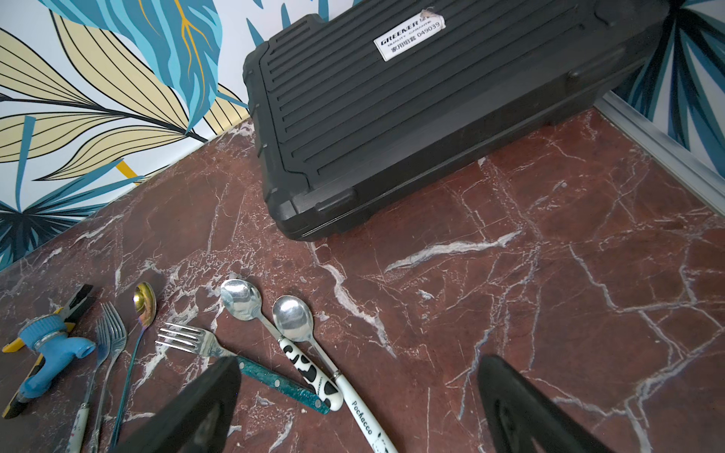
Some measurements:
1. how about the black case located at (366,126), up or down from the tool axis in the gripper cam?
up
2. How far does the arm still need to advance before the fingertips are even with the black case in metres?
0.189 m
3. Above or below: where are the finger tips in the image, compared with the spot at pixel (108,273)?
below
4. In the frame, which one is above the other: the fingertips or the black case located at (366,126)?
the black case located at (366,126)
